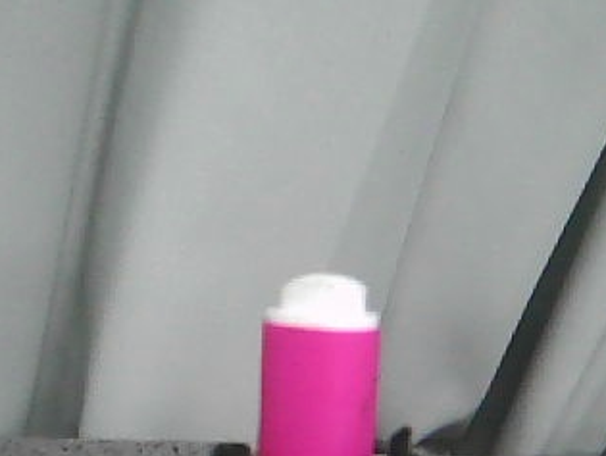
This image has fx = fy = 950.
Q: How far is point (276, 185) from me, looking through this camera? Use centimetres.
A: approx. 35.7 cm
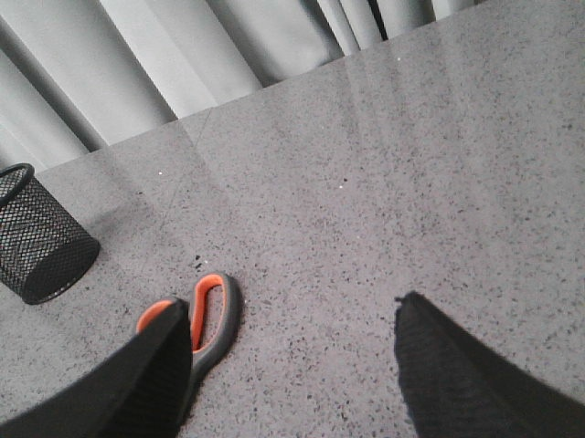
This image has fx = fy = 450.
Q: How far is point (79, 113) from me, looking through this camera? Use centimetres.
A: approx. 66.0 cm
